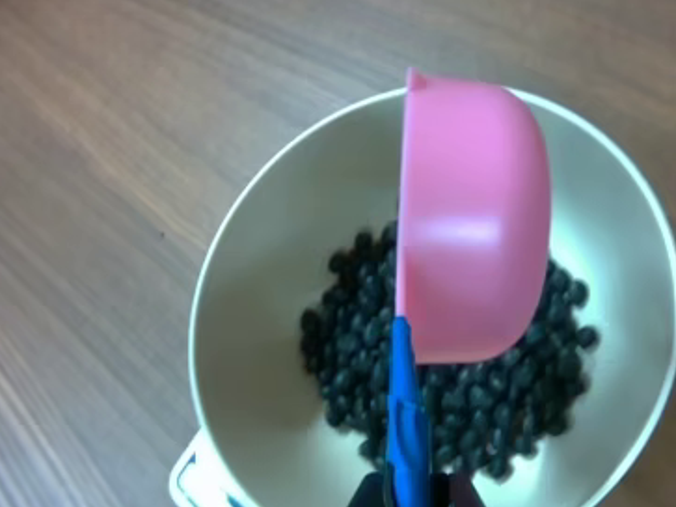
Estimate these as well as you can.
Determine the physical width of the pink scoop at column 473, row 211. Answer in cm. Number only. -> 3
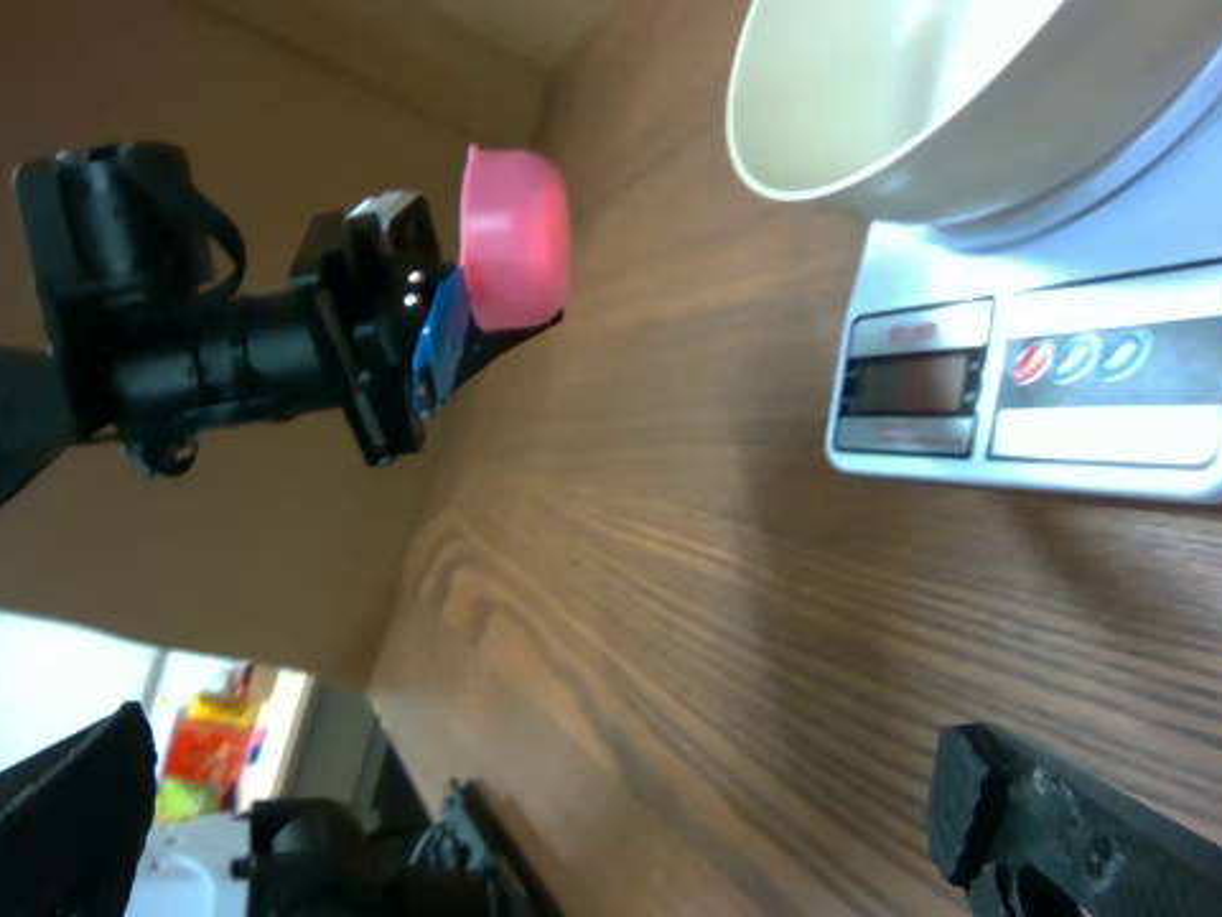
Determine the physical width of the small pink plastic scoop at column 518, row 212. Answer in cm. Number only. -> 4
